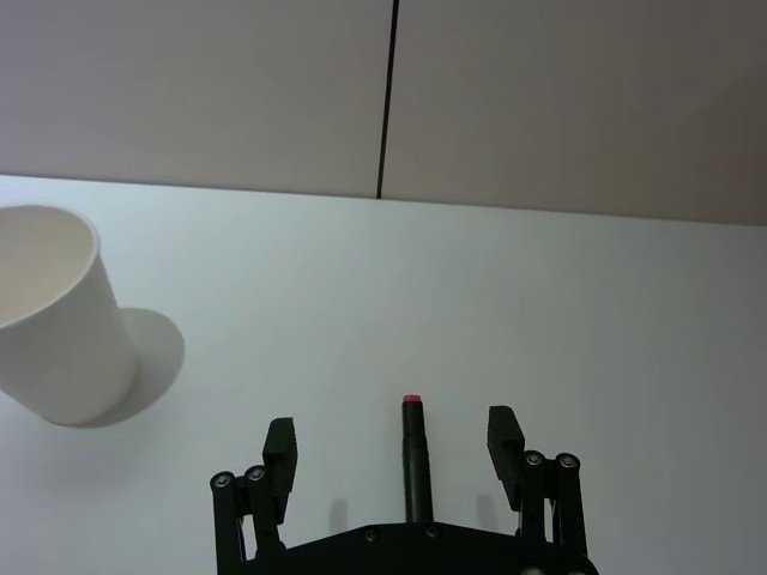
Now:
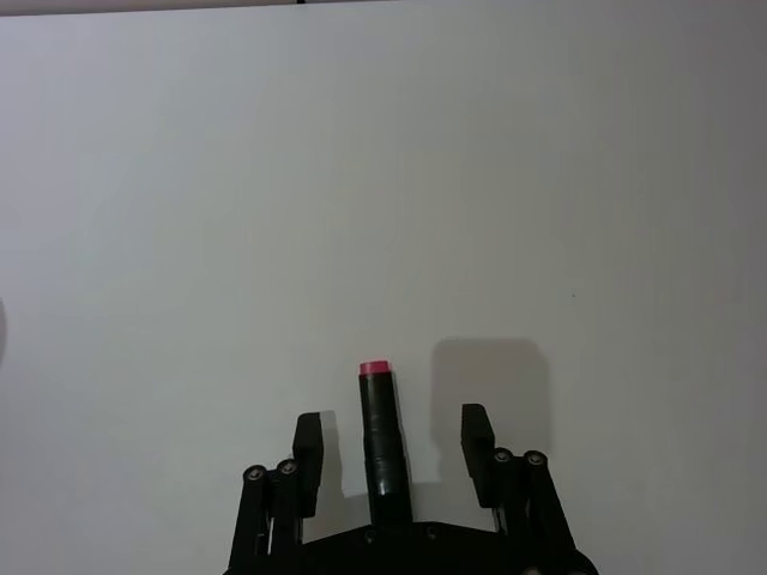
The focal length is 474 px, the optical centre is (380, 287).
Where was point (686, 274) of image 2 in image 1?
[624, 392]
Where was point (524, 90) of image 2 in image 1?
[520, 274]
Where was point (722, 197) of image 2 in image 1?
[647, 349]
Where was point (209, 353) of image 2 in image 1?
[314, 396]
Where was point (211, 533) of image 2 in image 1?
[302, 506]
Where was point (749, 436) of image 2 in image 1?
[672, 504]
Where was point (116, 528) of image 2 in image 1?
hidden
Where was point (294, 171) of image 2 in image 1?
[376, 301]
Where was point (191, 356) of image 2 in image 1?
[303, 396]
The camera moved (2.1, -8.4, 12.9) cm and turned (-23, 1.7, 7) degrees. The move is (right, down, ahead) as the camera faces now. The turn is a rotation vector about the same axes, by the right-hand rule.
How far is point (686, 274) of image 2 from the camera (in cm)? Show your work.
In image 1: (624, 392)
Lens distortion: small
With the camera's turn undone = (624, 392) rotated by (23, -1.7, -7) degrees = (607, 170)
Parallax in y = 170 - 274 = -104 px
Pixels from centre = 170 - 287 = -117 px
Depth = (focal length * move down - pixels from centre * move ahead) / parallax = (474 * (-8.4) - (-117) * 12.9) / (-104) = (-3981.6 - (-1509.3)) / (-104) = -2472.3 / (-104) = 23.8 cm
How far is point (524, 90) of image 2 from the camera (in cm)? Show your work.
In image 1: (520, 274)
Lens distortion: small
With the camera's turn undone = (520, 274) rotated by (23, -1.7, -7) degrees = (503, 53)
Parallax in y = 53 - 90 = -37 px
Pixels from centre = 53 - 287 = -234 px
Depth = (focal length * move down - pixels from centre * move ahead) / parallax = (474 * (-8.4) - (-234) * 12.9) / (-37) = (-3981.6 - (-3018.6)) / (-37) = -963 / (-37) = 26.0 cm
